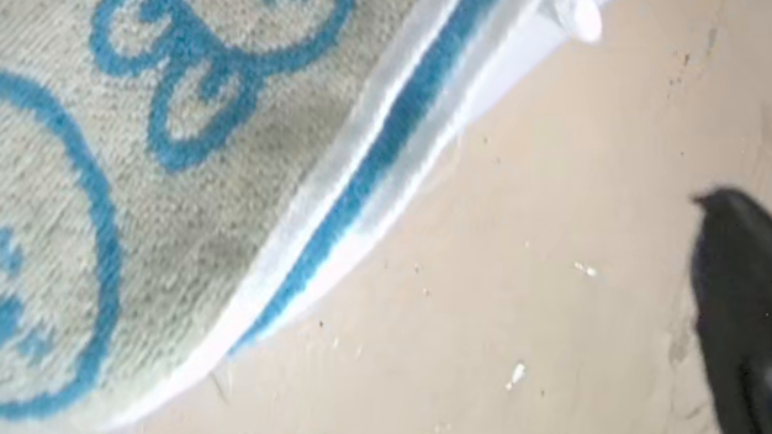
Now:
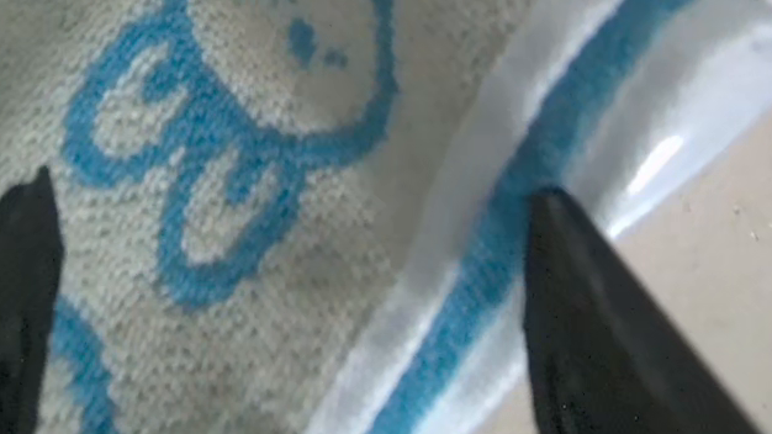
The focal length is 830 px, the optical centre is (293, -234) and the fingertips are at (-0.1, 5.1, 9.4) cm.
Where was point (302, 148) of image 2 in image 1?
[261, 60]
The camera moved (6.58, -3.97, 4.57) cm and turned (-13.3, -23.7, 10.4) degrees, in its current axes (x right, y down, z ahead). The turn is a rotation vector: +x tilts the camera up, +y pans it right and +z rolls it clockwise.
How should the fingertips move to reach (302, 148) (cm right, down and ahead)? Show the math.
Same point in image 1: (261, 60)
Lens distortion: small
Without the rotation = (261, 60) rotated by (13.3, 23.7, -10.4) degrees = (651, -161)
Parallax in x = 651 − 302 = 349 px
Pixels from centre = 651 − 293 = 358 px
Depth = (focal length × move right − pixels from centre × move ahead) ÷ parallax = (830 × 6.58 − 358 × 4.57) ÷ 349 = (5461.4 − 1636.06) ÷ 349 = 3825.34 ÷ 349 = 11.0 cm
Right of the camera ≈ 0.1 cm
Down from the camera ≈ 4.7 cm
Offset = (right, down, depth) − fingertips = (0.1, 4.7, 11.0) − (-0.1, 5.1, 9.4) = (0.2, -0.4, 1.6) cm
Would the fingertips close on that exact spot? no
